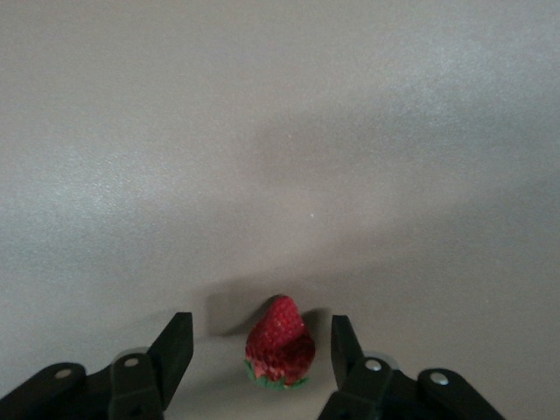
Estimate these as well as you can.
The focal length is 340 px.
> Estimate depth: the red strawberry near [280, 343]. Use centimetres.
It's about 14.8 centimetres away.
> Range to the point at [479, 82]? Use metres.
The camera is 0.147 metres from the point at [479, 82].
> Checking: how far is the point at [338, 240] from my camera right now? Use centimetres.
I'd estimate 15.7 centimetres.
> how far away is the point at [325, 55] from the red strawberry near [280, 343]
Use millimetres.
Around 127 millimetres, point to point.
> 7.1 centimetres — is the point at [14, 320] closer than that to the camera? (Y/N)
N.
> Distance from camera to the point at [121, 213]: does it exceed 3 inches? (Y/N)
Y.
